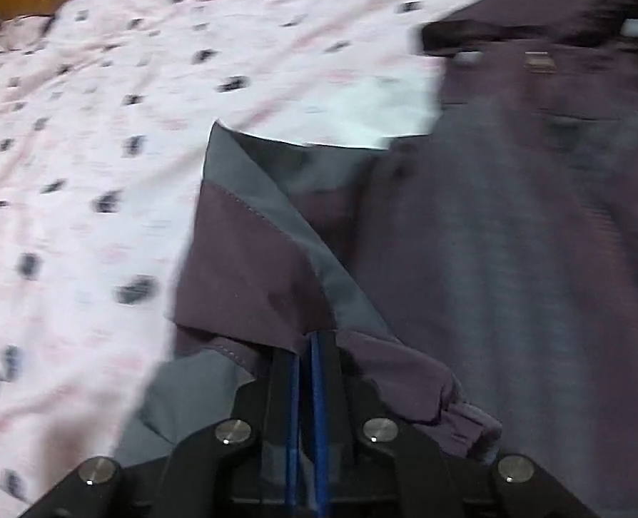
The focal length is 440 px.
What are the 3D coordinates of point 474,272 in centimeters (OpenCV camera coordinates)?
(6.3, 0.6, 17.1)

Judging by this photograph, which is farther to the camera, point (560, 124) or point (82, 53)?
point (82, 53)

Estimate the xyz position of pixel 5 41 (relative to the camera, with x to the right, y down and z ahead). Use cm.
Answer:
(-119.3, -81.5, 120.4)

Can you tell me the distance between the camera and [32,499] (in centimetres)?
23.2

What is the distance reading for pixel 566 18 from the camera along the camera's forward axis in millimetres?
239

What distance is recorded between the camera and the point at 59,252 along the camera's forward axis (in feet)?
1.25

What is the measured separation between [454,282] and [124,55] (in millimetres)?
807

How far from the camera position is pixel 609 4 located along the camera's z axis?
0.20 m

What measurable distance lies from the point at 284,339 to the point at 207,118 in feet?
1.30

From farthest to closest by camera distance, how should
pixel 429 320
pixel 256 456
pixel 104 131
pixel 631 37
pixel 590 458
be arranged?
pixel 104 131, pixel 631 37, pixel 429 320, pixel 590 458, pixel 256 456

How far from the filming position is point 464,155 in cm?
20.8

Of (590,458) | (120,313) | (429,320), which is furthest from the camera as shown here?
(120,313)

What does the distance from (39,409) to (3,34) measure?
177.2 centimetres

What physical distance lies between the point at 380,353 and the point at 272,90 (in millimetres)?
390

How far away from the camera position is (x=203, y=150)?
40.4cm

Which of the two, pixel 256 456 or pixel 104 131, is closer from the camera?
pixel 256 456

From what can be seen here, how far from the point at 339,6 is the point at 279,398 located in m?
0.58

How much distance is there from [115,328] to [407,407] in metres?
0.26

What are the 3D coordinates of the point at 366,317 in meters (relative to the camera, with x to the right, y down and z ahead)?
(0.014, 0.017, 0.129)

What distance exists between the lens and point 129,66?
2.177 feet

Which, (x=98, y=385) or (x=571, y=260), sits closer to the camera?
(x=571, y=260)

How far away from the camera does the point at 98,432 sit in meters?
0.26

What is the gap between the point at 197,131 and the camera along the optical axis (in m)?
0.44
